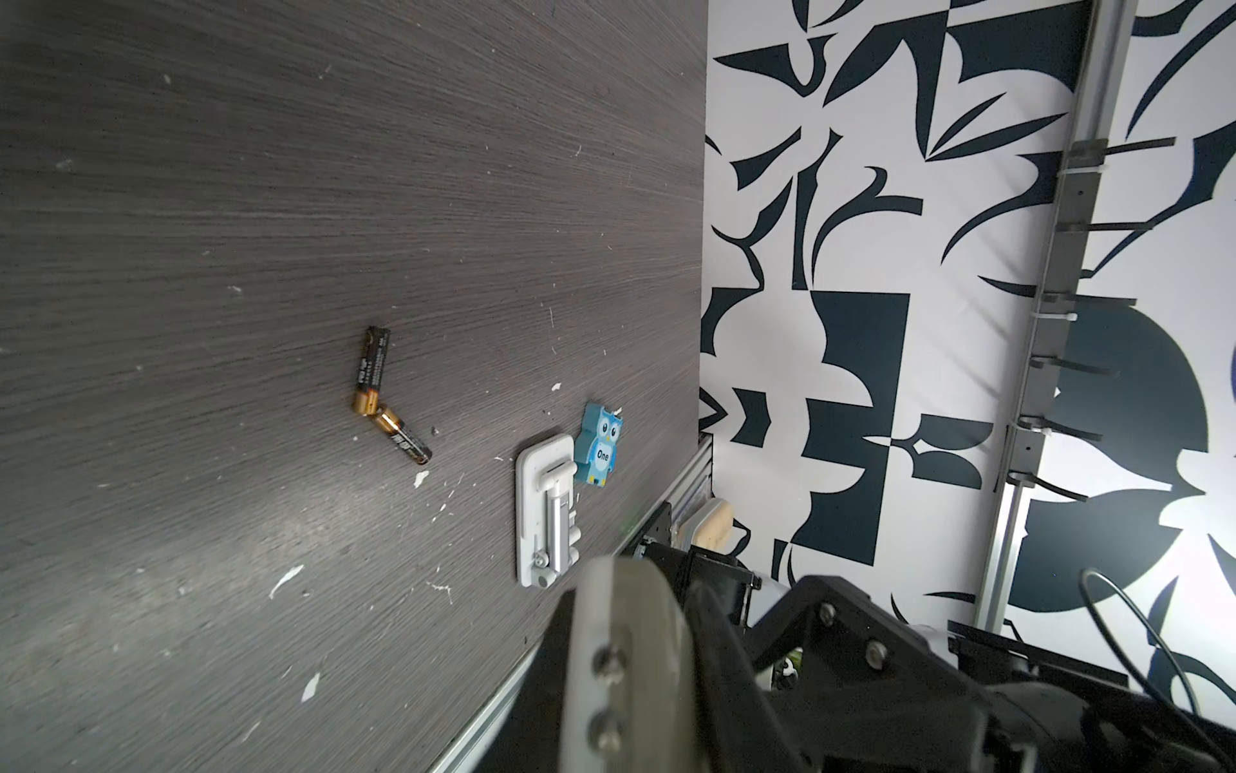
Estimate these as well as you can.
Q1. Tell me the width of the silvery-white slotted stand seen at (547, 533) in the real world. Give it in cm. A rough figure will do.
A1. 5cm or so.

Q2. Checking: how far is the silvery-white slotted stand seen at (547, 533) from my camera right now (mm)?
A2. Close to 361mm.

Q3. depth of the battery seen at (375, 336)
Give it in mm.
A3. Looks like 225mm.

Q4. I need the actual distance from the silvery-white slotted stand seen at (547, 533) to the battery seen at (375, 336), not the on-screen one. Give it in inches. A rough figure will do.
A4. About 8in, straight-line.

